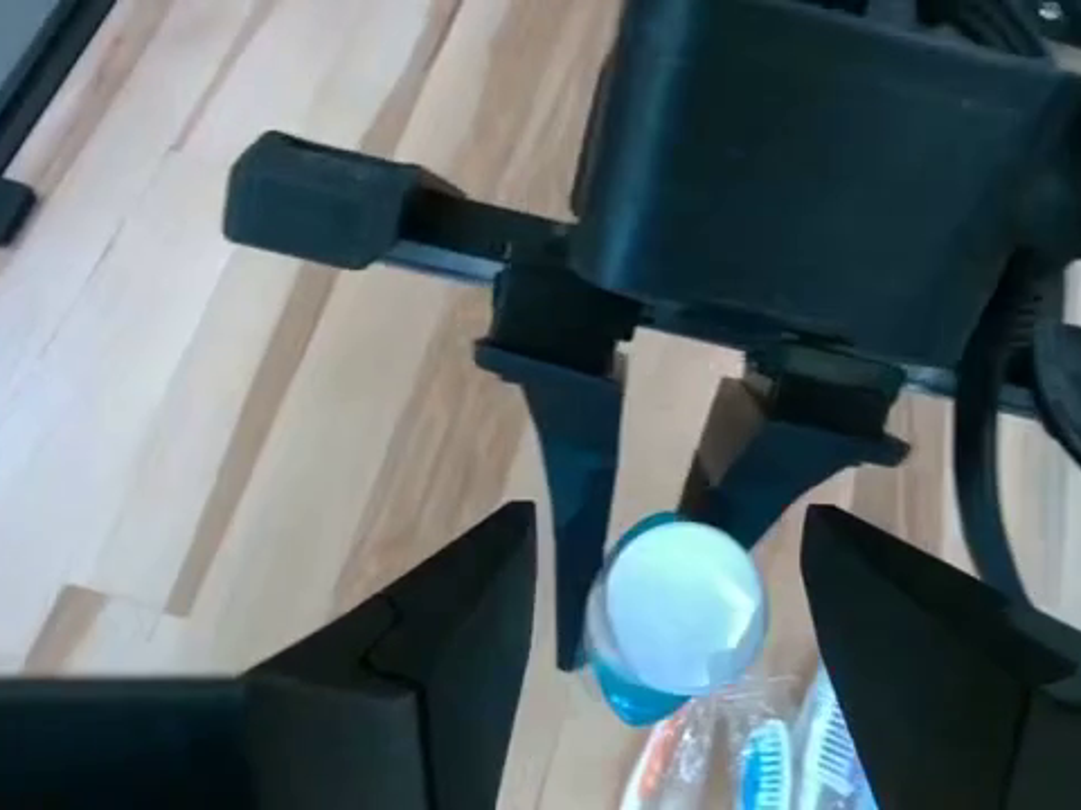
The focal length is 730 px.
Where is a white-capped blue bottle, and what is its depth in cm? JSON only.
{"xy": [679, 595], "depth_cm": 9.8}
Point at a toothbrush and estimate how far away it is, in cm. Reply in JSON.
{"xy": [764, 766], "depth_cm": 22.9}
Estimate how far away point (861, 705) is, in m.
0.086
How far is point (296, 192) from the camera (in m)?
0.127
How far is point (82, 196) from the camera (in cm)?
29.5
